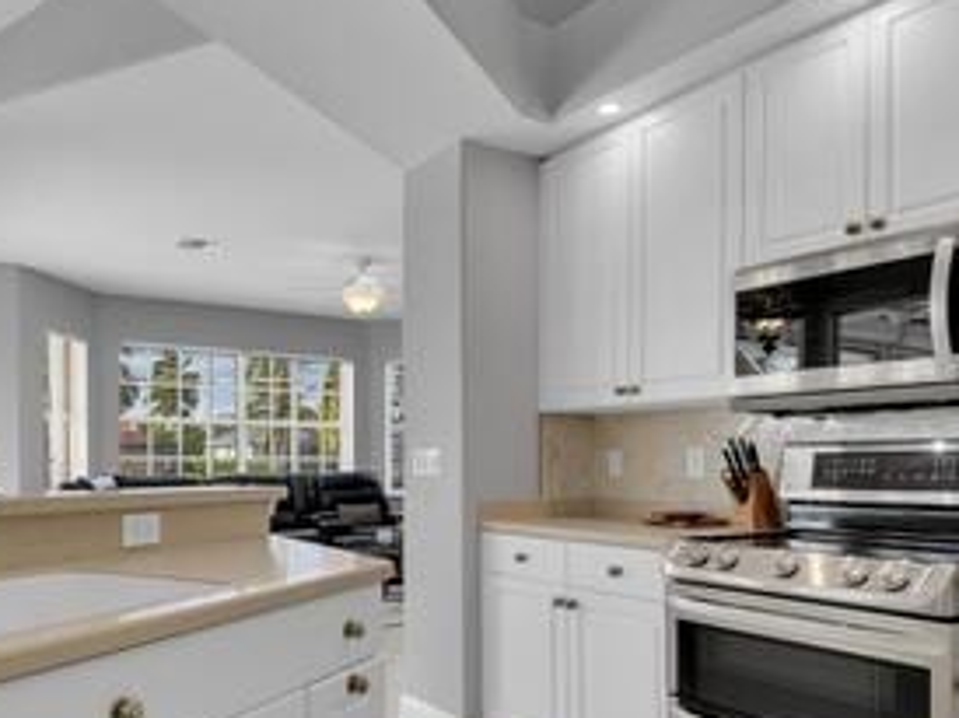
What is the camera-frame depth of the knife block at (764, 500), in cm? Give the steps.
Edge pixels: (760, 469), (760, 531)
True span parallel to the image plane ≈ 19.7 cm
Span in pixels = 531 - 469 = 62 px
Focal length ≈ 850 px
Depth = focal length × true span / span in pixels = 850 × 19.7 / 62 = 270.1 cm
